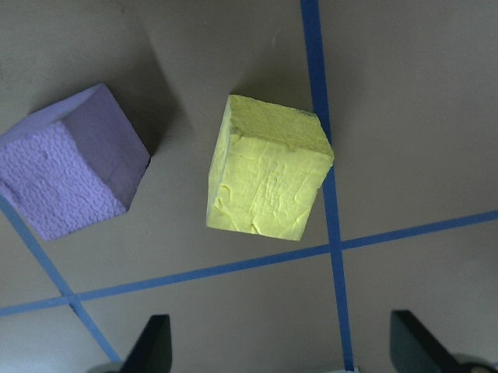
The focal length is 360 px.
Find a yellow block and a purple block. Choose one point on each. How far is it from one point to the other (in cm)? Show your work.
Yellow block: at (268, 167), depth ≈ 18.9 cm
Purple block: at (70, 163), depth ≈ 18.0 cm
Offset in the image plane ≈ 10.0 cm
Depth offset = 18.9 - 18.0 = 0.9 cm
Straight-line distance = √(offset in the image plane² + depth offset²) = √(10.0² + 0.9²) = 10.0 cm
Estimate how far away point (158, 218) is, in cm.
28.1
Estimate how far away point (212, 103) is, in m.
0.234
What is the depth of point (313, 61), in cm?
22.3
